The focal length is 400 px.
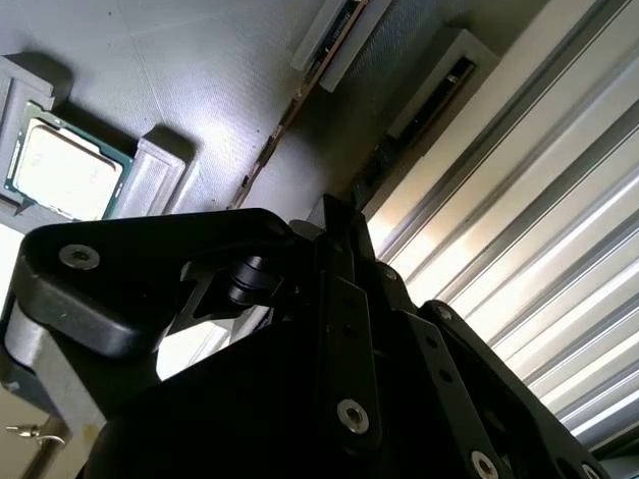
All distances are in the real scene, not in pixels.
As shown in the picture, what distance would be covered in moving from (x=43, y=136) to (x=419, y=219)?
14.4cm

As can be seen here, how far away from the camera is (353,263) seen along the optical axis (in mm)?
114

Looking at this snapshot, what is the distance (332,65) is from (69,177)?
101 mm

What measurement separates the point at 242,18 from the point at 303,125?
0.131 ft

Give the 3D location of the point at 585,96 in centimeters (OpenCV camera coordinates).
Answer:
(9.8, -5.3, 14.8)

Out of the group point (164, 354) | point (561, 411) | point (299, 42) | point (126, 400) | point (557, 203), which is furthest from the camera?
point (561, 411)

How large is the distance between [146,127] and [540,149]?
0.151 metres

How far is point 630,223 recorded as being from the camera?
0.175 meters

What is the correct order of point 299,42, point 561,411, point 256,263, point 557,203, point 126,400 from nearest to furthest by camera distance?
point 126,400, point 256,263, point 299,42, point 557,203, point 561,411

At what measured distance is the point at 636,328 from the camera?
20.5 cm

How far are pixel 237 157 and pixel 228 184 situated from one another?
0.012 m

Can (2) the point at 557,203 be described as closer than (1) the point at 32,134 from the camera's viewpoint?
No

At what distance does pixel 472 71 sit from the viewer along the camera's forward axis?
0.387ft

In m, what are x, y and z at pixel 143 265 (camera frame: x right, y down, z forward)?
(-0.035, 0.005, 0.079)

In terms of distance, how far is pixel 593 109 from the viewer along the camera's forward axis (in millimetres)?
151

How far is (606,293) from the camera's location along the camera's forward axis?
0.634 feet

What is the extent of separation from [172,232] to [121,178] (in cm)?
7.0

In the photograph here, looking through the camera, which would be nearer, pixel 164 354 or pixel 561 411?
pixel 164 354

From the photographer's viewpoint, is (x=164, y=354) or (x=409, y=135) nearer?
(x=409, y=135)

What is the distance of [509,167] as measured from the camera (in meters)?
0.162

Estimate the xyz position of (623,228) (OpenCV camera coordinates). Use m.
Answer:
(0.133, -0.005, 0.176)

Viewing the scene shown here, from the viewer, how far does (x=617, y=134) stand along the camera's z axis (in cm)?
15.5

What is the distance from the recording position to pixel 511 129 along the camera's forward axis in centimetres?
15.4
